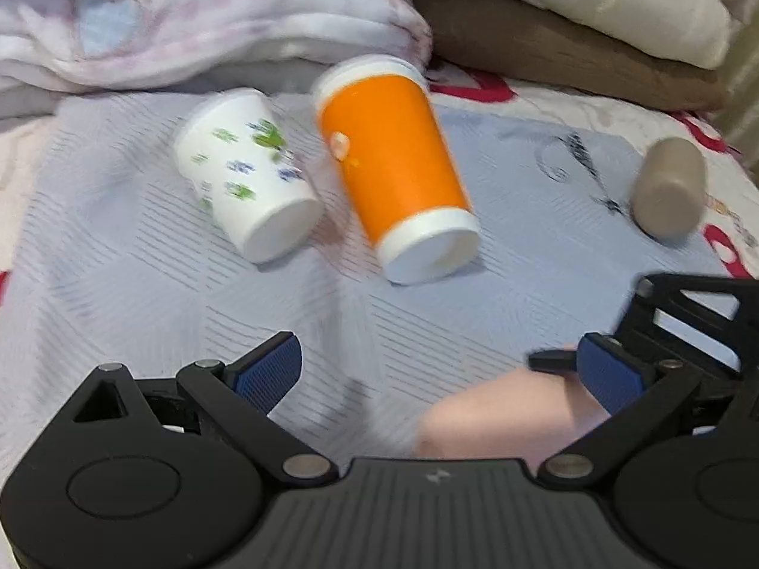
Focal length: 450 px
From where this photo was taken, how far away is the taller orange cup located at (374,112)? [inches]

~10.5 in.

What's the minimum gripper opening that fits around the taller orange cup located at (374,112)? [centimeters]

~6.5 cm.

